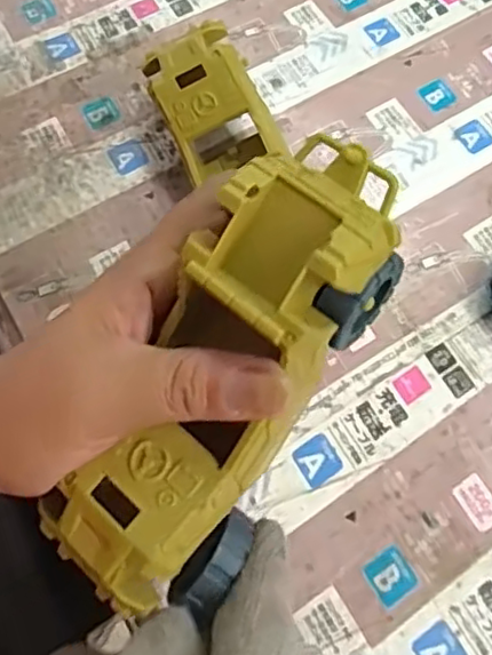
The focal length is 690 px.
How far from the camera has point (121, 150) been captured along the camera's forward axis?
1.328ft

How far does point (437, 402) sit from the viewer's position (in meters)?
0.377

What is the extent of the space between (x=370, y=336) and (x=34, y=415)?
0.202 metres

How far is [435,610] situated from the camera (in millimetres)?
357

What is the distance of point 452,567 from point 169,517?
177 mm

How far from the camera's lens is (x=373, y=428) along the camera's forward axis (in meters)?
0.373

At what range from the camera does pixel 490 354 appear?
0.384 metres

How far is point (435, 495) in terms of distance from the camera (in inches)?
14.48

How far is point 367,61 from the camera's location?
0.429m

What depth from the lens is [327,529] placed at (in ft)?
1.187

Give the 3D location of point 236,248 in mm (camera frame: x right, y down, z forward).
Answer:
(-3, -28, 225)

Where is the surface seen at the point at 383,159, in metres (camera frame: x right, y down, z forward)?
(0.084, -0.105, 0.411)

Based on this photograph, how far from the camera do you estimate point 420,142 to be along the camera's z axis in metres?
0.415

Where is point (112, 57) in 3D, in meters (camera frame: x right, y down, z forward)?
(-0.087, -0.177, 0.424)
